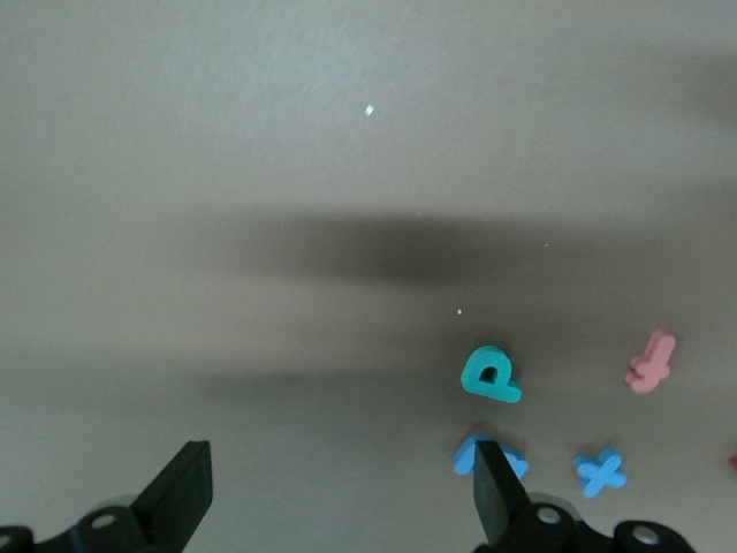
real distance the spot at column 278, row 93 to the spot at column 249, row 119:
1.7 cm
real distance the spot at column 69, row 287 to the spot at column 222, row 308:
7.4 cm
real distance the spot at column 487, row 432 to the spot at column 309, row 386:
10.1 cm
